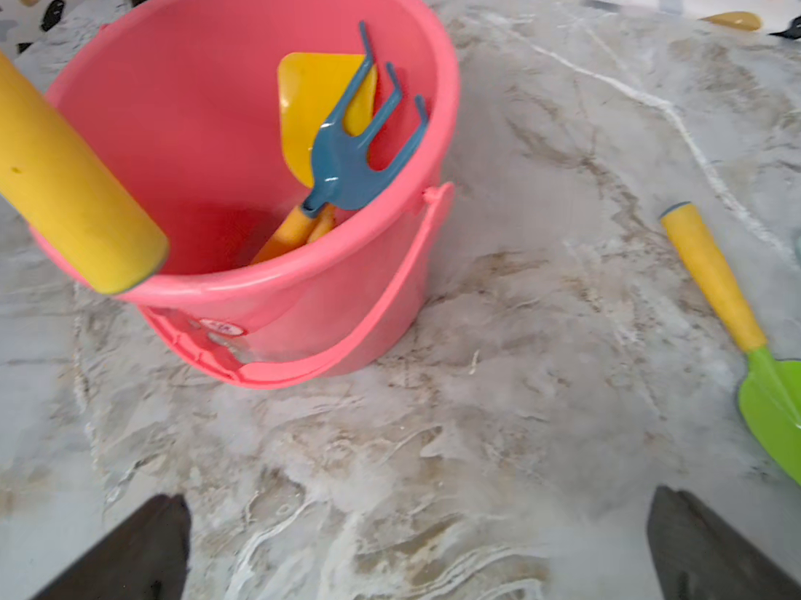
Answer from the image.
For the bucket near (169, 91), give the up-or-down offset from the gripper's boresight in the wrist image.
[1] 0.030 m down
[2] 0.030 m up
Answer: [2]
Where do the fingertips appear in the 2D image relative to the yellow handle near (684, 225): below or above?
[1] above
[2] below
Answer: [2]
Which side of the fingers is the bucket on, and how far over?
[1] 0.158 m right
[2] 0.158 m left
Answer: [2]
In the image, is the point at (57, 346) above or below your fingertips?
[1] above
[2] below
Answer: [1]
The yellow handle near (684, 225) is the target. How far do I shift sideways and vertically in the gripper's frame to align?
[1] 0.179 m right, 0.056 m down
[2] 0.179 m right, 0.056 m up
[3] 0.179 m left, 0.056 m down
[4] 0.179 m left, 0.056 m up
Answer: [1]
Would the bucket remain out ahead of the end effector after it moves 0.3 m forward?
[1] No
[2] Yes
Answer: [1]
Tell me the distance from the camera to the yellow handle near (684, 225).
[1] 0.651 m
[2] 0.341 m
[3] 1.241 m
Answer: [2]
